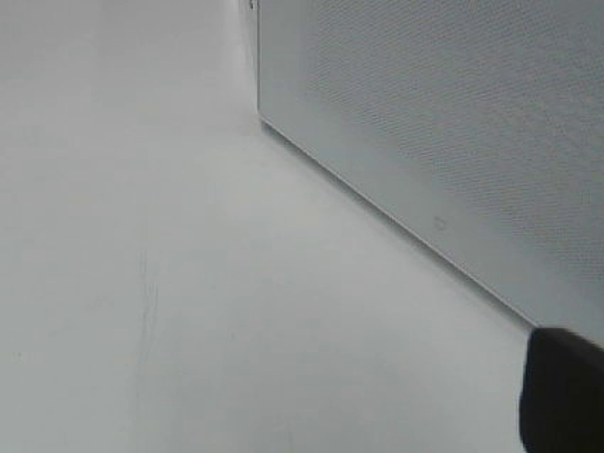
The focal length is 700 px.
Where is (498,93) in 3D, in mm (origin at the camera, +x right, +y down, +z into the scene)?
(97, -66, 358)

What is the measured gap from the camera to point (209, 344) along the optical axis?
0.43 meters

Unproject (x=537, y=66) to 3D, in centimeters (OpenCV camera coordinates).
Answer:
(10.8, -7.4, 33.3)

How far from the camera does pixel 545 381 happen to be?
0.384 ft

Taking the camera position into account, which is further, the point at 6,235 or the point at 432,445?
the point at 6,235

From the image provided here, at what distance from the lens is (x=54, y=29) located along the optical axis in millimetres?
644

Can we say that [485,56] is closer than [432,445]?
Yes

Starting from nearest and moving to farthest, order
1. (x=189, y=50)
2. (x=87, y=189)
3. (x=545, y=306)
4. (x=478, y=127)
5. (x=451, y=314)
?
(x=478, y=127) → (x=545, y=306) → (x=451, y=314) → (x=87, y=189) → (x=189, y=50)

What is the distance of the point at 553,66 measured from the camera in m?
0.33

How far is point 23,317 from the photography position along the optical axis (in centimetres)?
43.7

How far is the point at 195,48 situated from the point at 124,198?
0.615ft

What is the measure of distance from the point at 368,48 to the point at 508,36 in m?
0.10

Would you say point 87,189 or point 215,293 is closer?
point 215,293

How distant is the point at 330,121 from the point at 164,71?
0.20 meters

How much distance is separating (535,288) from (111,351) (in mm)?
252

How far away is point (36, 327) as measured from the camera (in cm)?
43.3

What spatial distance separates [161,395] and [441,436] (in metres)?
0.16

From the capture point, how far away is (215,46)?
0.63 metres

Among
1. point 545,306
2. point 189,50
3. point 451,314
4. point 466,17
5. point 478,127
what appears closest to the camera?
point 466,17

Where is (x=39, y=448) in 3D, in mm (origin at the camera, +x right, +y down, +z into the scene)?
(-146, 123, 382)

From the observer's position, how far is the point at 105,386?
40.8cm

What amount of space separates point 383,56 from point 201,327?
19.7 cm

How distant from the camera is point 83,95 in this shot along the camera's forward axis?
0.58m
